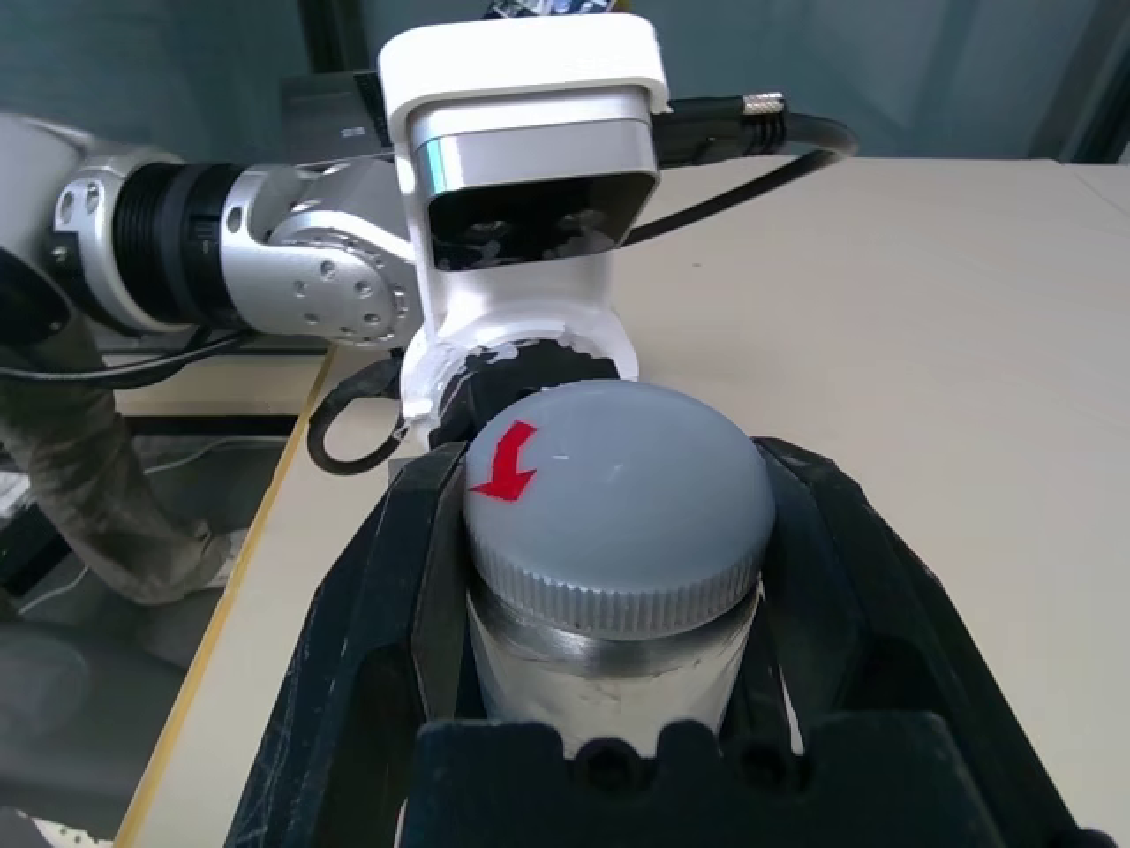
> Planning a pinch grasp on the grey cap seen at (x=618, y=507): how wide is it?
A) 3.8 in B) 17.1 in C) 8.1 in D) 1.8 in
D
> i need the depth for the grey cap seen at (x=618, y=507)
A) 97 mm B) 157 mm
A
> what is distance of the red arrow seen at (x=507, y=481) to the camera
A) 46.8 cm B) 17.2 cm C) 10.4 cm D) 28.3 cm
C
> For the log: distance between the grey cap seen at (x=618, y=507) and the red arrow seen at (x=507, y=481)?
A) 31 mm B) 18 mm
B
